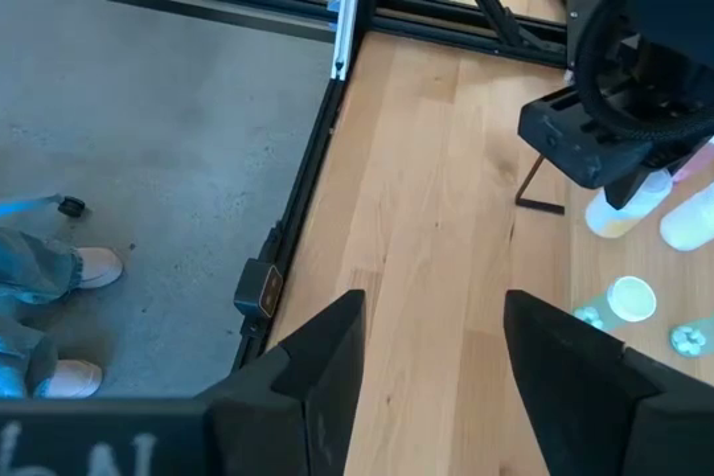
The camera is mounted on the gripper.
(1) How far is the white cap @ (632, 299) beyond where the jaws currently end, along the gripper axis?
Solution: 5.1 inches
(2) For alignment with the white cap @ (632, 299), what lateral step should the arm take?
Solution: right by 5.2 inches
